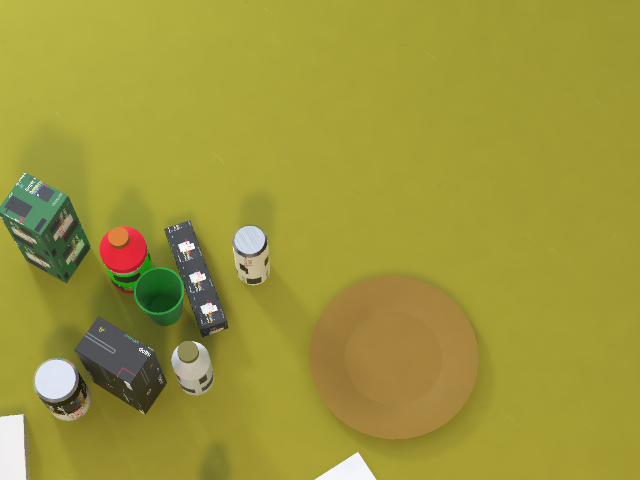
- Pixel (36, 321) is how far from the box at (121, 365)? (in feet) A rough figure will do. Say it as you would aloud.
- one foot
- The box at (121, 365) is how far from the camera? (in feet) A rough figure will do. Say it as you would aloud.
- six feet
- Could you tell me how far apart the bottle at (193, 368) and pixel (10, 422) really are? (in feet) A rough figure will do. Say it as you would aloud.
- one foot
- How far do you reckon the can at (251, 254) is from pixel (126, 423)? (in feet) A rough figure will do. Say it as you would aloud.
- one foot
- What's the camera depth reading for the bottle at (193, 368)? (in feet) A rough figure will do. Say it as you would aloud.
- six feet
